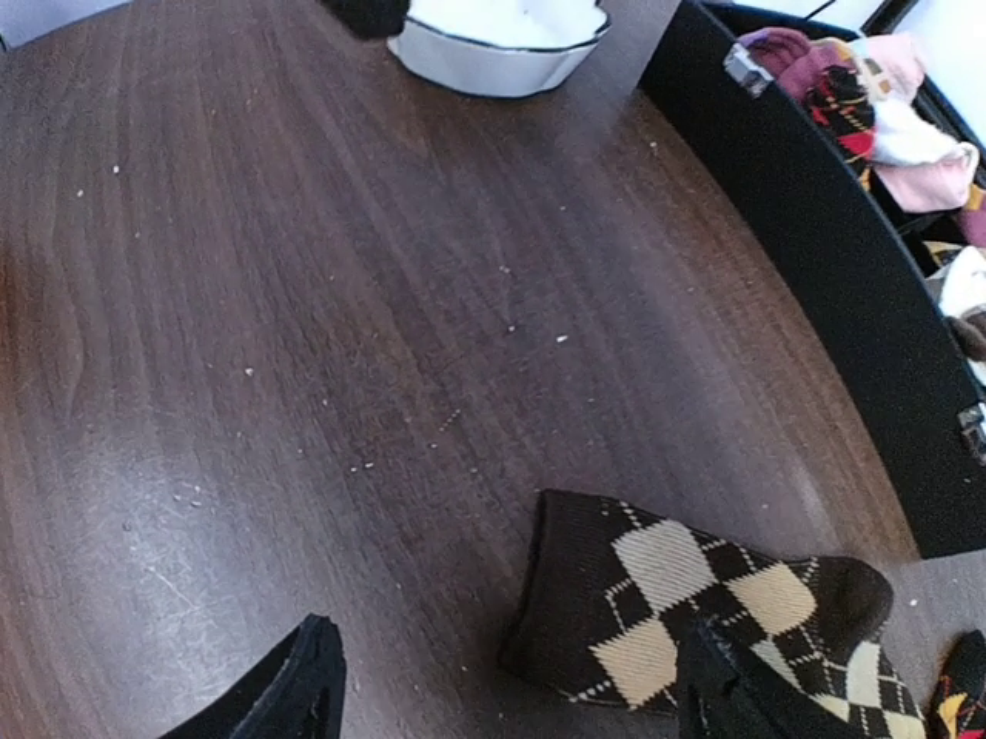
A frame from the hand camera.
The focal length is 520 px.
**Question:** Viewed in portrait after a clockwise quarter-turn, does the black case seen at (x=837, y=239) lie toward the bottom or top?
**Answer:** Bottom

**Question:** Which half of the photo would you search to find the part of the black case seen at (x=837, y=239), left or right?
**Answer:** Right

